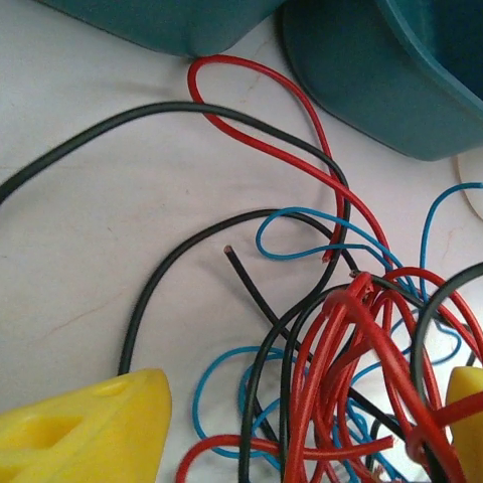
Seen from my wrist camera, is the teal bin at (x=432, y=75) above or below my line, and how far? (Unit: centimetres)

6.3cm up

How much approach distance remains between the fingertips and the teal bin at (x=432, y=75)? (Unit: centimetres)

10.2cm

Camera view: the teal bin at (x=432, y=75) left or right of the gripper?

right

